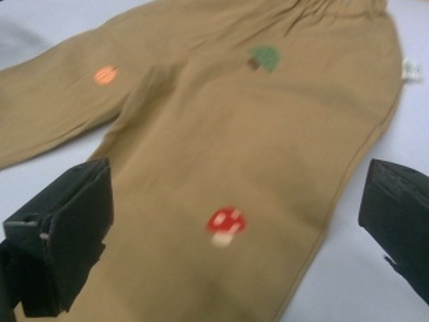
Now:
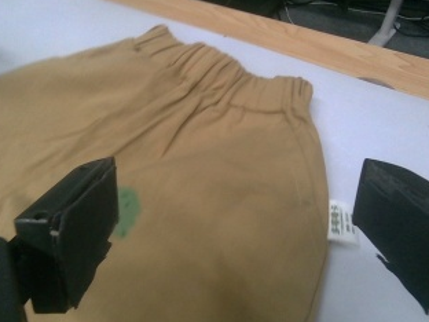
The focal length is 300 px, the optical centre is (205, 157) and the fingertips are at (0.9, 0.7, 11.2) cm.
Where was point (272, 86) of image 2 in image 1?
out of view
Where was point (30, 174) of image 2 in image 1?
[191, 51]
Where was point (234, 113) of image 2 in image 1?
[327, 19]
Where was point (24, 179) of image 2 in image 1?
[188, 53]
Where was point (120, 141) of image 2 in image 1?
[249, 32]
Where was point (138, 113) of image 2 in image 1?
[260, 17]
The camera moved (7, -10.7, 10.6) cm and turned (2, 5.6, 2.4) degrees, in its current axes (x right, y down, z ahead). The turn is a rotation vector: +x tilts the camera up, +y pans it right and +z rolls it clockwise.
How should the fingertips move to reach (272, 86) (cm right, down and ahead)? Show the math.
Same point in image 1: out of view, so can't triangulate
Depth by eye ≈ 22.8 cm
Right of the camera = (x - centre x) * depth / focal length = (272 - 205) * 22.8 / 300 = 5.1 cm
Down from the camera = (y - centre y) * depth / focal length = (86 - 157) * 22.8 / 300 = -5.4 cm
From the fingertips = (right, down, depth) - fingertips = (5.1, -5.4, 22.8) - (0.9, 0.7, 11.2) = (4.2, -6.1, 11.6) cm
Between the fingers? no
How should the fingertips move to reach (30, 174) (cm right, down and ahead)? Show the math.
Same point in image 1: (191, 51)
Lens distortion: small
Without the rotation = (191, 51) rotated by (-2, -5.6, -2.4) degrees = (158, 63)
Shift in x = 158 - 30 = 128 px
Pixels from centre = 158 - 205 = -47 px
Depth = (focal length * move right - pixels from centre * move ahead) / shift = (300 * 7 - (-47) * 10.6) / 128 = (2100 - (-498.2)) / 128 = 2598.2 / 128 = 20.3 cm
Right of the camera = (x - centre x) * depth / focal length = (30 - 205) * 20.3 / 300 = -11.8 cm
Down from the camera = (y - centre y) * depth / focal length = (174 - 157) * 20.3 / 300 = 1.2 cm
From the fingertips = (right, down, depth) - fingertips = (-11.8, 1.2, 20.3) - (0.9, 0.7, 11.2) = (-12.7, 0.5, 9.1) cm
Between the fingers? no
